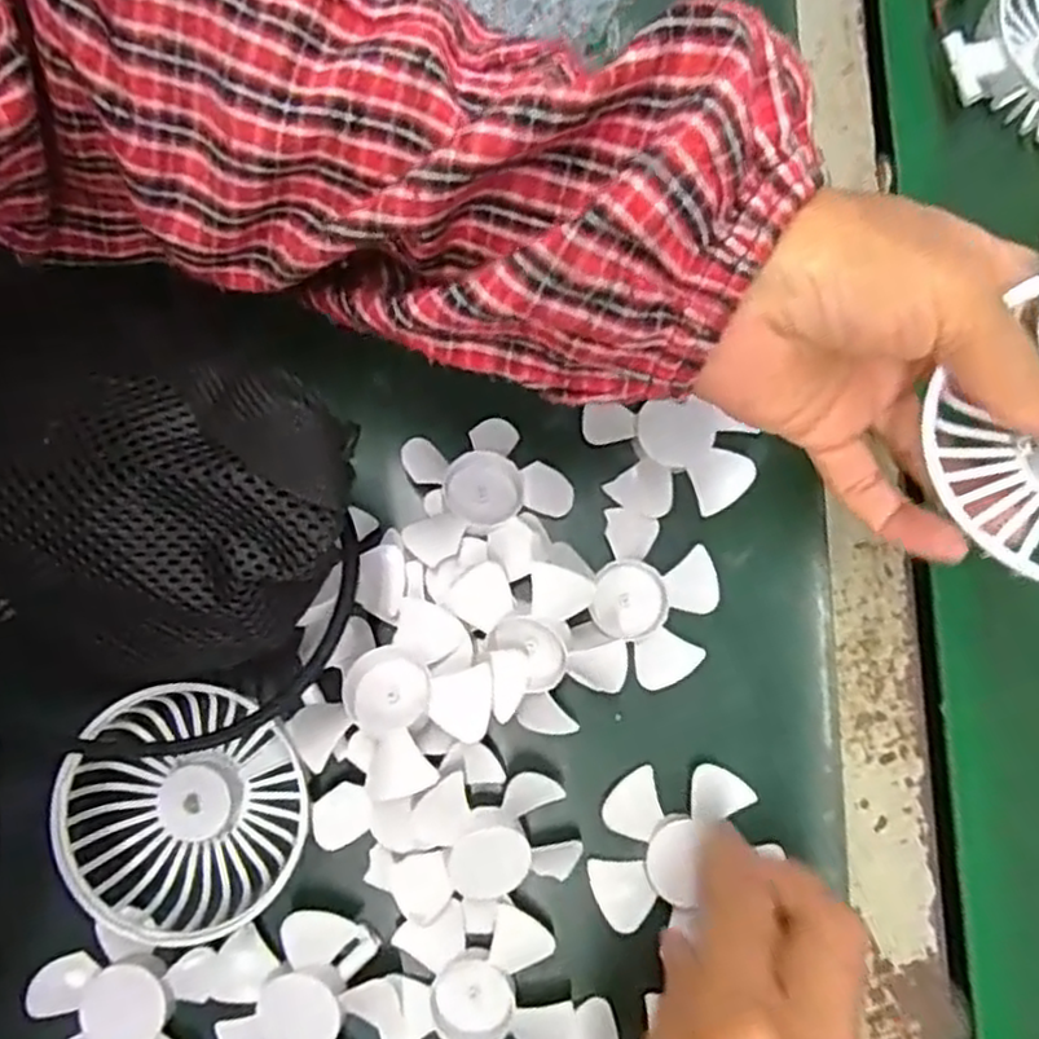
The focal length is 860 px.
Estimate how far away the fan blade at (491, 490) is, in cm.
34.3
